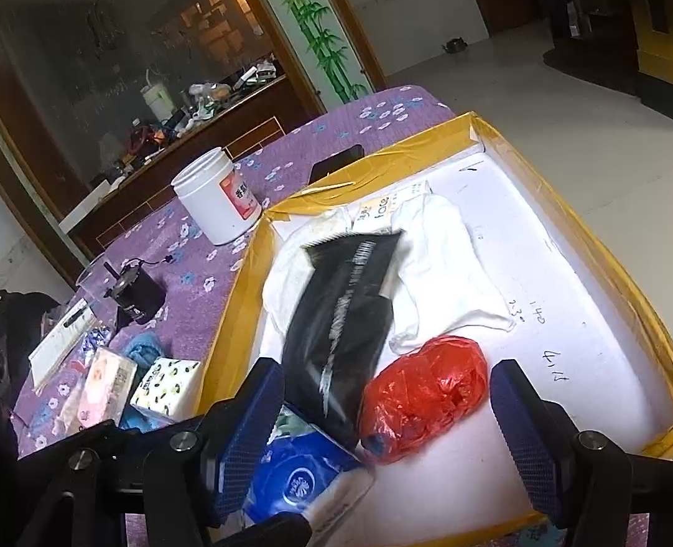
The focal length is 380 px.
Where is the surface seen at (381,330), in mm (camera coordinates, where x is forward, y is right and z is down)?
(214, 25, 32)

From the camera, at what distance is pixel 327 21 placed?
1.171 metres

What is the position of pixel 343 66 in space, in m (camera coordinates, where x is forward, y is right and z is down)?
(1.280, 0.006, -0.766)

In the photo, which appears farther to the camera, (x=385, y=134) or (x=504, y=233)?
(x=385, y=134)

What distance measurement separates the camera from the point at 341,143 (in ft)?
1.880

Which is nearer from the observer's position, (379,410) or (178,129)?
(379,410)

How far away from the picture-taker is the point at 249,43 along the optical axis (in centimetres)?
119.8

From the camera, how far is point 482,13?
11.899 ft

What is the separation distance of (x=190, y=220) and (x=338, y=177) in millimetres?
375

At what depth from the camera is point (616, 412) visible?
4.68 inches

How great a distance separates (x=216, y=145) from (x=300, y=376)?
4.090 feet

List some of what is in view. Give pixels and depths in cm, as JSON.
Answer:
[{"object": "red bag", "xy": [424, 397], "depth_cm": 14.8}]

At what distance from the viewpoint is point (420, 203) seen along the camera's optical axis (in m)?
0.249

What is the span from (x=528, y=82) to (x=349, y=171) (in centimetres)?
272.5

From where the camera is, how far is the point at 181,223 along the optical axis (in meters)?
0.643

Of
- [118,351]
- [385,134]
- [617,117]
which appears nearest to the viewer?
[118,351]

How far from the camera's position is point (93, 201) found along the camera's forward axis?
138.5 centimetres

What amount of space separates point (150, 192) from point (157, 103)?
36.7 centimetres
